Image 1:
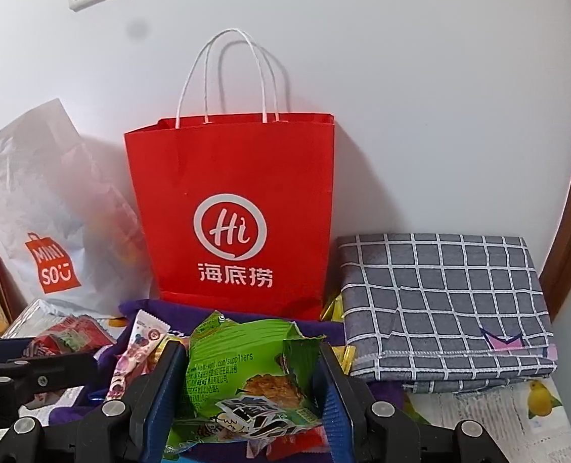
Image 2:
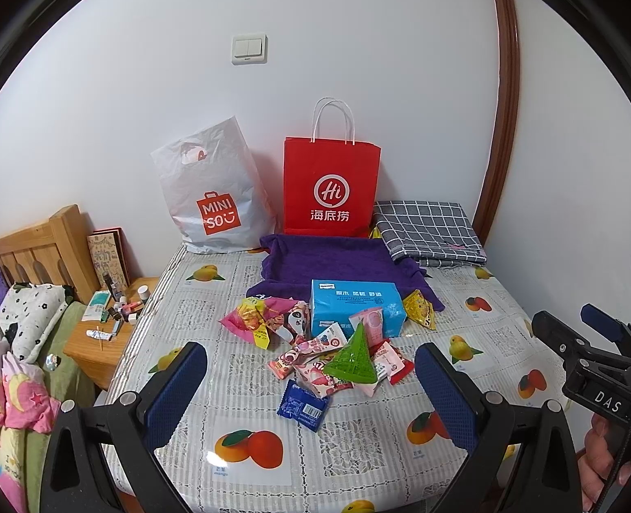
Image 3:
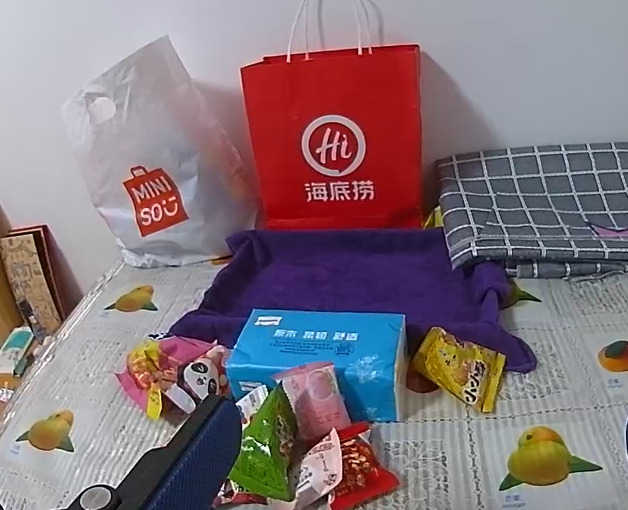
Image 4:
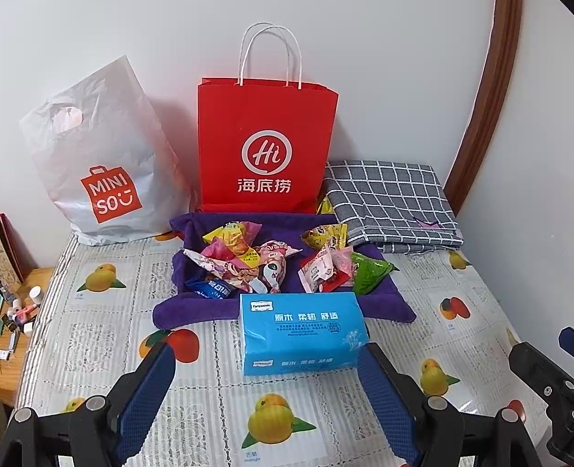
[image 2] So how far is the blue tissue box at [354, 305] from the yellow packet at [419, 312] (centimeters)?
14 cm
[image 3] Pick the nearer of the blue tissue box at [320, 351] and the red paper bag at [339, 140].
The blue tissue box
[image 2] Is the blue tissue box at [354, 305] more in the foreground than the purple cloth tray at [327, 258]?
Yes
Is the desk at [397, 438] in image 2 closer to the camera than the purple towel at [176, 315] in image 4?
Yes
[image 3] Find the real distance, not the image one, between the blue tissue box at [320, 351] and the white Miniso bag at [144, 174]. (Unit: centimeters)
39 cm
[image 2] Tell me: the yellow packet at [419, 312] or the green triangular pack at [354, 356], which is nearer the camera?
The green triangular pack
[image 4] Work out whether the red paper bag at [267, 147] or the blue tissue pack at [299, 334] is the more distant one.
The red paper bag
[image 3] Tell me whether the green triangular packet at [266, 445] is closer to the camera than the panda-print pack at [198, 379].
Yes
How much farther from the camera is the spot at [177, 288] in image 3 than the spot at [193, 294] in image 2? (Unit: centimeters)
19 cm
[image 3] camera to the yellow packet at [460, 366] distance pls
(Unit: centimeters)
39 cm
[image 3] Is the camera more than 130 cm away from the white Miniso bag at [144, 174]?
No
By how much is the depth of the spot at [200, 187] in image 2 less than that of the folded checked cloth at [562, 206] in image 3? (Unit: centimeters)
8 cm
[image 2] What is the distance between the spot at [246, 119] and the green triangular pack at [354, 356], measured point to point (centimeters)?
60 cm
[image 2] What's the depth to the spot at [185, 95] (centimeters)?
50 cm
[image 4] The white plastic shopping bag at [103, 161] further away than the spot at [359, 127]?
No
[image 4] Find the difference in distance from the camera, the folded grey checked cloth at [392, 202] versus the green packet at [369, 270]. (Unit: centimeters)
20 cm
